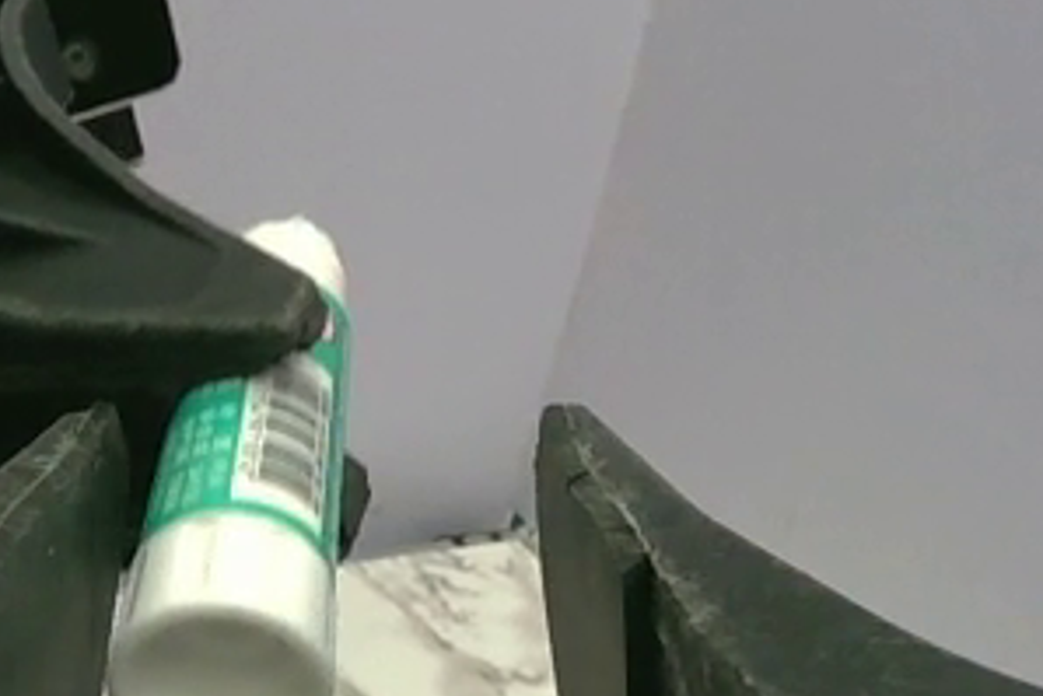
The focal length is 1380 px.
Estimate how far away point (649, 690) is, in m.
0.08
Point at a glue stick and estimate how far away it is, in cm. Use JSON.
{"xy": [218, 662], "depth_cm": 11.5}
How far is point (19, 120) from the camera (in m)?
0.20
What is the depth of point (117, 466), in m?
0.14
